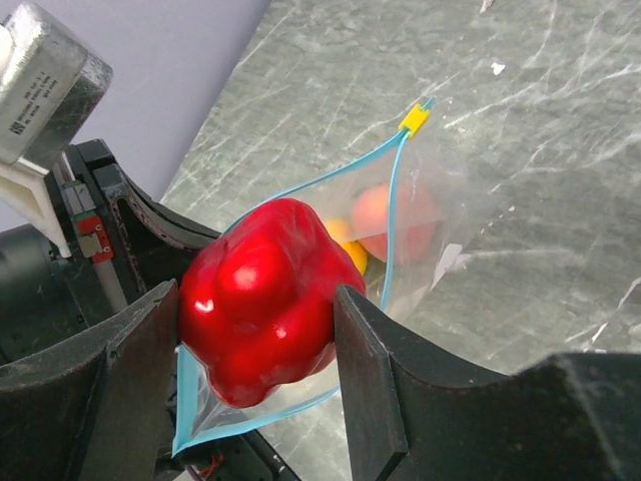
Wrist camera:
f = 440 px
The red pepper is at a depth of 129 mm.
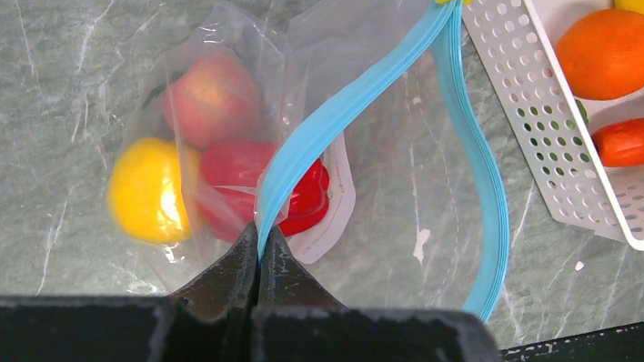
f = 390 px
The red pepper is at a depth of 260 mm.
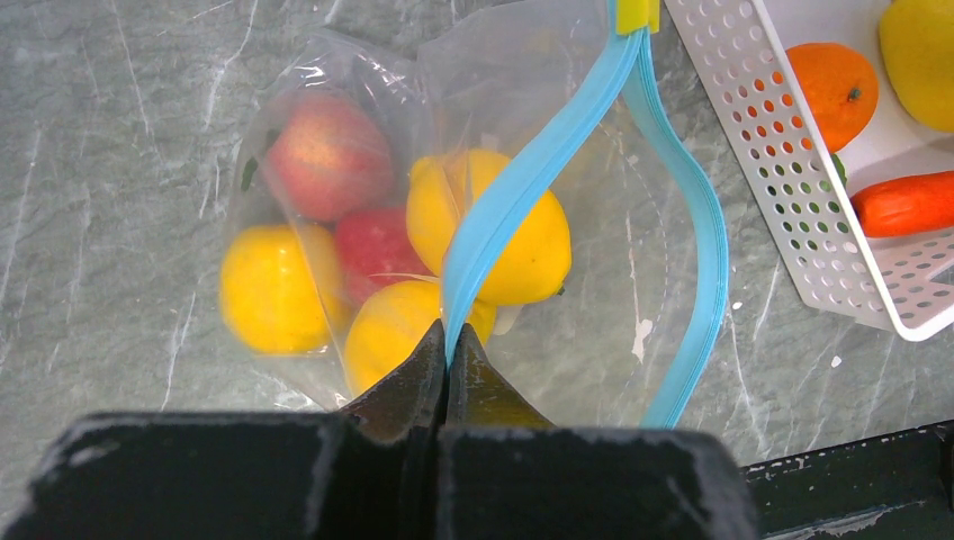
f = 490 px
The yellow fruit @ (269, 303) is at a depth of 252 mm.
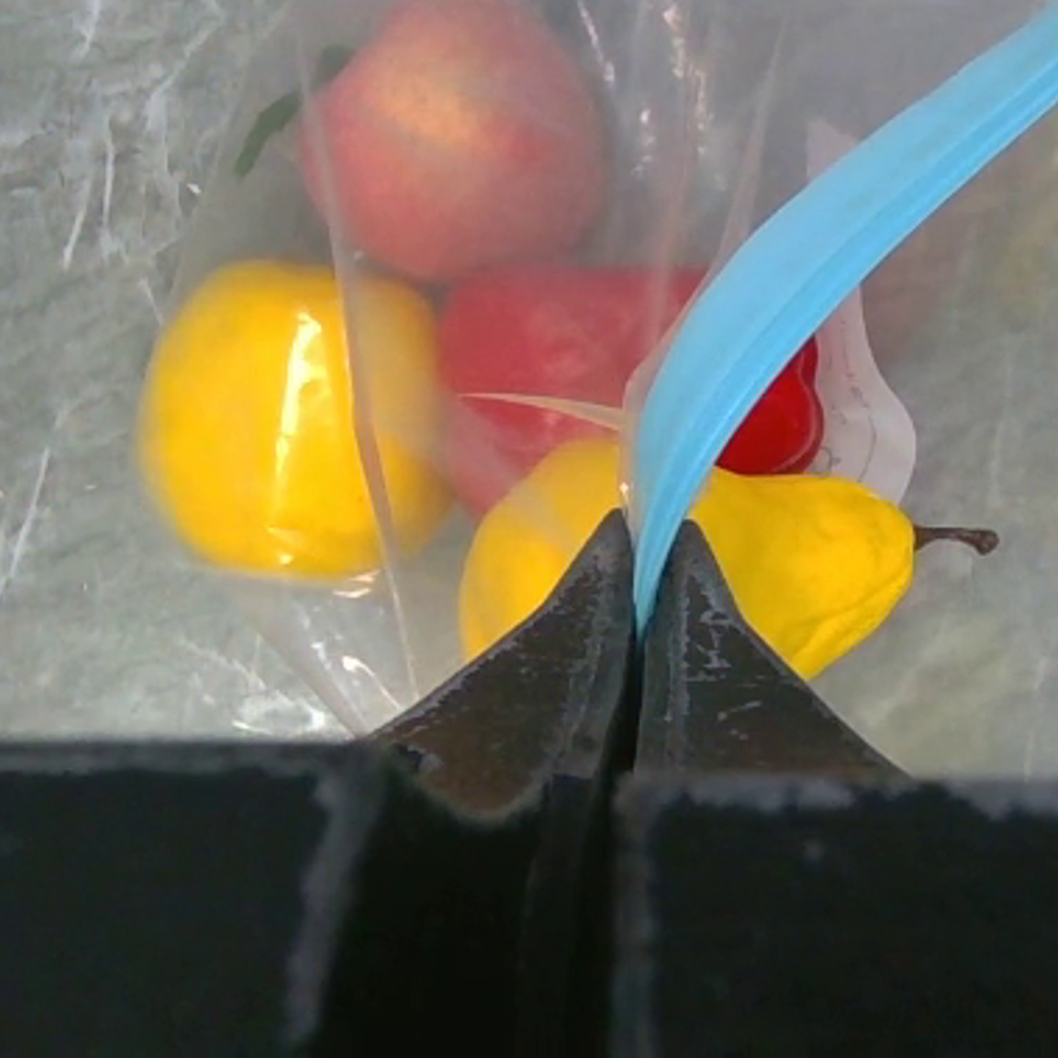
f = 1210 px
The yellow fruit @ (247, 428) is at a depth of 258 mm.
